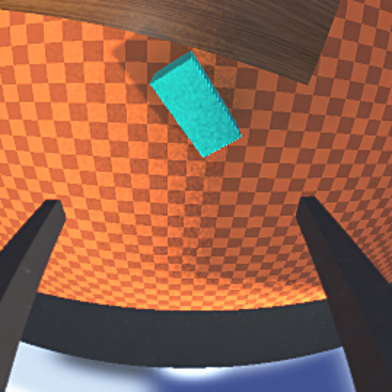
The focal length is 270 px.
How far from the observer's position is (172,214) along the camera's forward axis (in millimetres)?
306

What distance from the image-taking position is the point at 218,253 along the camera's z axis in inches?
13.92

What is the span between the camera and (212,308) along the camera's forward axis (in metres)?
0.462

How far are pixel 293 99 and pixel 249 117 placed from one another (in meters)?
0.044

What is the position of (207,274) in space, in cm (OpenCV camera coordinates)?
(1.7, 11.6, 38.7)

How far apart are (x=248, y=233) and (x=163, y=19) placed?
25.6 centimetres

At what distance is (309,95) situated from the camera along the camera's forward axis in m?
0.218

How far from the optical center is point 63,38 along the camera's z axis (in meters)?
0.179

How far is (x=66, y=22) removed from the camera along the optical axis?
0.170 meters

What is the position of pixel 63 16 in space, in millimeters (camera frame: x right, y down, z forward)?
(-111, -139, 166)

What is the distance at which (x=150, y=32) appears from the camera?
0.593 ft

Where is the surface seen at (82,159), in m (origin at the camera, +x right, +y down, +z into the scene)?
(-0.115, -0.033, 0.256)

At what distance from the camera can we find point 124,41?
18.5 centimetres

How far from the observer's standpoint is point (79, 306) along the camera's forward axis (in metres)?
2.231
